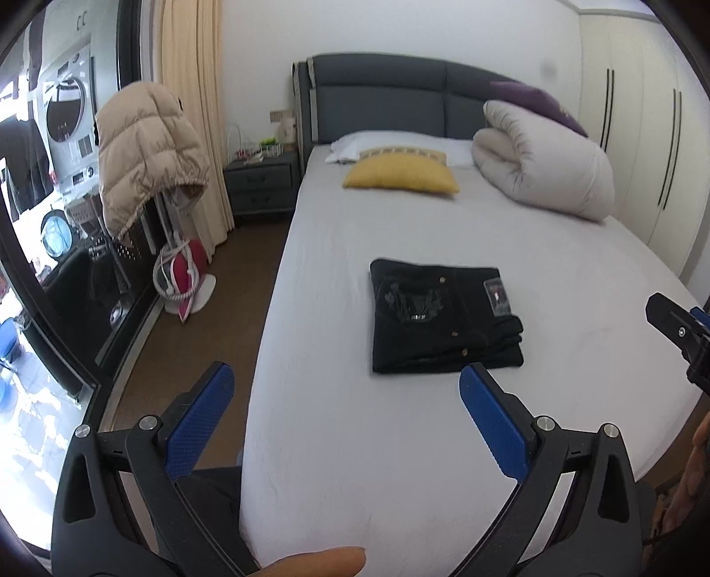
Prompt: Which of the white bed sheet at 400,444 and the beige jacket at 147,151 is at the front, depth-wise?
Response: white bed sheet

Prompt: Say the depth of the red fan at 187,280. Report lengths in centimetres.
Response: 117.4

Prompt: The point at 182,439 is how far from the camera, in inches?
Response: 2.5

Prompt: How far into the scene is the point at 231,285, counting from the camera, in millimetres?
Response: 1412

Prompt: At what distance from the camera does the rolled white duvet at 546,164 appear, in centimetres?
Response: 76.3

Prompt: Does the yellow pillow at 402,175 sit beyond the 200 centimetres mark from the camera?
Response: no

